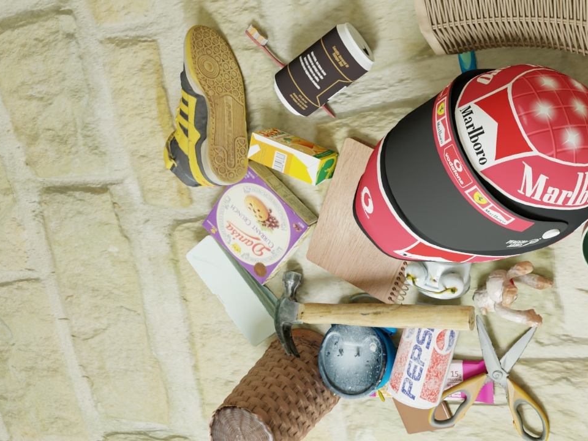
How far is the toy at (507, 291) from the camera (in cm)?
76.1
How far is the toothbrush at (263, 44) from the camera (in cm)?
81.7
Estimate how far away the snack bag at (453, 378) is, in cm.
86.0
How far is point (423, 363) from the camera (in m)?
0.772
